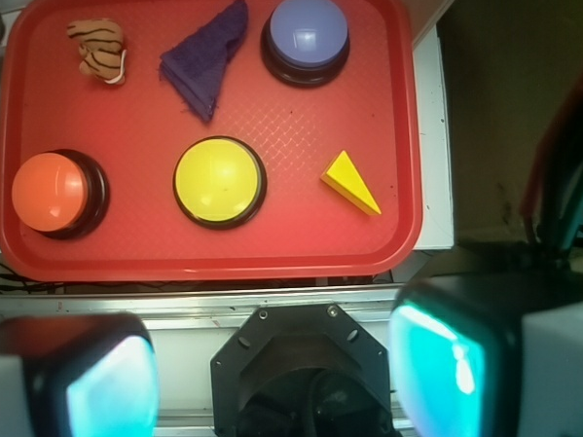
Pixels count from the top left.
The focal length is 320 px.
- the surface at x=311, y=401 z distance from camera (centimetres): 20.5
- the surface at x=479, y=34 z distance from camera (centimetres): 31.4
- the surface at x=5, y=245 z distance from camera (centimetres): 27.8
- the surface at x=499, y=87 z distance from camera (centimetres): 30.7
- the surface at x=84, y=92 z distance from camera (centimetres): 30.1
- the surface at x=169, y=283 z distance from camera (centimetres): 29.7
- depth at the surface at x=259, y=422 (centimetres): 21.1
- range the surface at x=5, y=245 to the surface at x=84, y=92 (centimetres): 16.9
